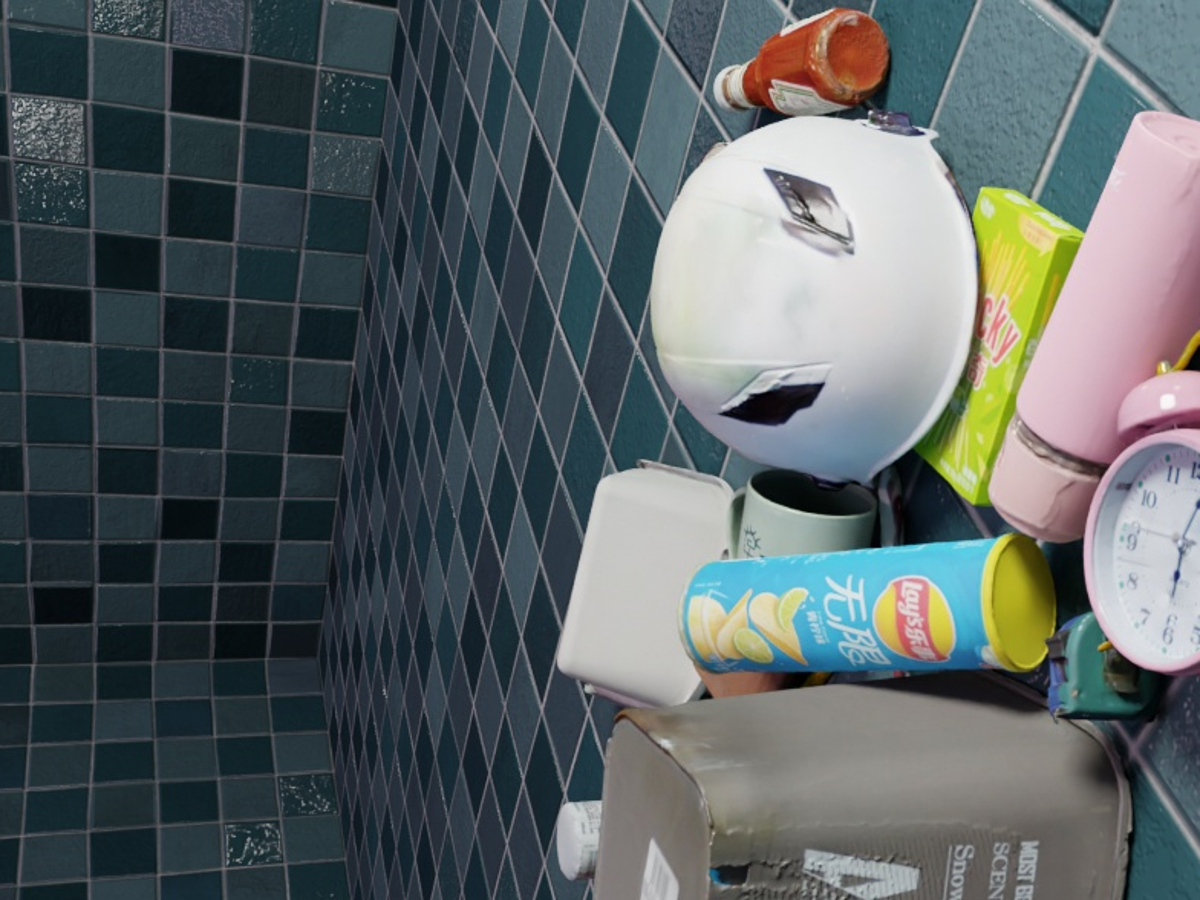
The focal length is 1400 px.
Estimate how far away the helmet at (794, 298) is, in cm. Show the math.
Opposite edges: (813, 115), (816, 478)
True size parallel to the image plane ≈ 21.9 cm
Size in pixels = sqrt((816 - 813)^2 + (478 - 115)^2) = 363 px
Distance from the camera = focal length * true size / size in pixels = 1400 * 21.9 / 363 = 84.5 cm
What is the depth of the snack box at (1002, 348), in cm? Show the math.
Opposite edges: (1036, 202), (940, 474)
True size parallel to the image plane ≈ 15.9 cm
Size in pixels = sqrt((1036 - 940)^2 + (474 - 202)^2) = 288 px
Distance from the camera = focal length * true size / size in pixels = 1400 * 15.9 / 288 = 77.3 cm
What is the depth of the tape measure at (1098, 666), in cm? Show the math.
Opposite edges: (1048, 680), (1163, 681)
True size parallel to the image plane ≈ 5.4 cm
Size in pixels = sqrt((1163 - 1048)^2 + (681 - 680)^2) = 115 px
Distance from the camera = focal length * true size / size in pixels = 1400 * 5.4 / 115 = 65.7 cm
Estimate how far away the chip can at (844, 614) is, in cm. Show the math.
Opposite edges: (679, 611), (1056, 602)
True size parallel to the image plane ≈ 20.9 cm
Size in pixels = sqrt((1056 - 679)^2 + (611 - 602)^2) = 377 px
Distance from the camera = focal length * true size / size in pixels = 1400 * 20.9 / 377 = 77.6 cm
